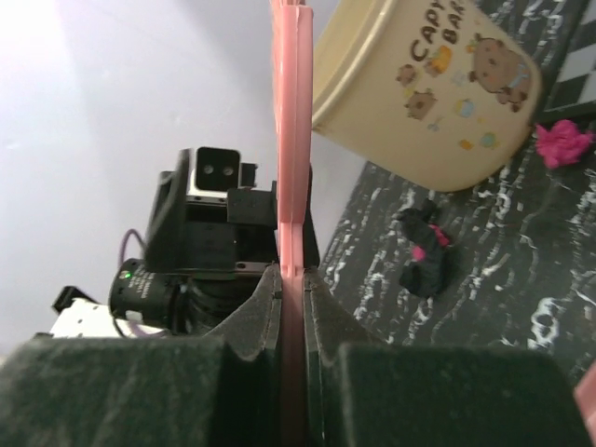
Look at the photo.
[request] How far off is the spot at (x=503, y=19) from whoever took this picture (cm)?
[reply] roughly 58.1 centimeters
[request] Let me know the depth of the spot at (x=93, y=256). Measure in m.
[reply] roughly 0.695 meters
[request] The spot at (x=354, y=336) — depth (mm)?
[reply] roughly 79 millimeters
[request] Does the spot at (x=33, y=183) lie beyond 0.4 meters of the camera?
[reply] yep
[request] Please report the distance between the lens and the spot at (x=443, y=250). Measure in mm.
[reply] roughly 473 millimeters
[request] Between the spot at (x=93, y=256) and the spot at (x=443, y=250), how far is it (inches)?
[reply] roughly 24.5 inches
